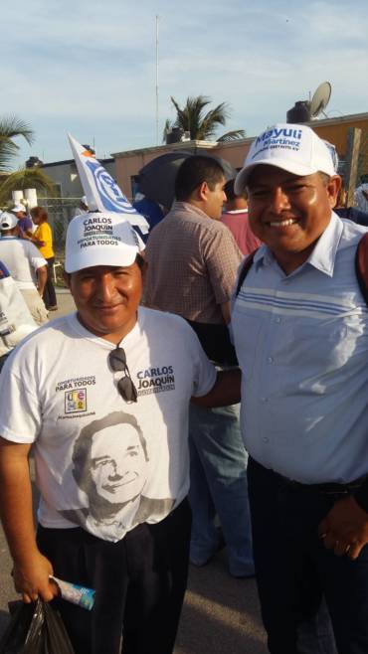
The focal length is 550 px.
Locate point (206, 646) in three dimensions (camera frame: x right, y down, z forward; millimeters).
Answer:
(103, 1477, 2553)

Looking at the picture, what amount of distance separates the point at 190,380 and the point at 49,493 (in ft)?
1.92

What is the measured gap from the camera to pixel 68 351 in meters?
1.69

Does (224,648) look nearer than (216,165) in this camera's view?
Yes

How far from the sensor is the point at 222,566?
123 inches

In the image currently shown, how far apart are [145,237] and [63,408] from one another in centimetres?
216

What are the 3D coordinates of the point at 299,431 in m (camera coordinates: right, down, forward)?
(0.35, 0.32, 1.66)

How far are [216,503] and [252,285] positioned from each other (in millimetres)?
1530

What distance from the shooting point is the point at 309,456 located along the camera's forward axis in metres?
1.66

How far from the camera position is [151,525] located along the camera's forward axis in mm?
1854

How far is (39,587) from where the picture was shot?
5.63 ft

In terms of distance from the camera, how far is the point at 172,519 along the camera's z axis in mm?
1917

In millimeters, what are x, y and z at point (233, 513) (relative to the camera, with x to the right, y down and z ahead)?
(260, 984, 2916)

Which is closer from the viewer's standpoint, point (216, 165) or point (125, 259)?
point (125, 259)

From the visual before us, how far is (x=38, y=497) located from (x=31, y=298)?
252 centimetres

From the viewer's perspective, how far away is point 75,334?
1.73 metres

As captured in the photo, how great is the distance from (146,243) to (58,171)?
94.3ft

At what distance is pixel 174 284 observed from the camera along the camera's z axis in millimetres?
2762

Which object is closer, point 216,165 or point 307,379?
point 307,379

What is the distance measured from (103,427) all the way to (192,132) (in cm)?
2449

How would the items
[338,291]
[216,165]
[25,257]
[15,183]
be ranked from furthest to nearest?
1. [15,183]
2. [25,257]
3. [216,165]
4. [338,291]

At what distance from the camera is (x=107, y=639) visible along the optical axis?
189cm

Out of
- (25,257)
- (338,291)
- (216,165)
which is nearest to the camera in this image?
(338,291)
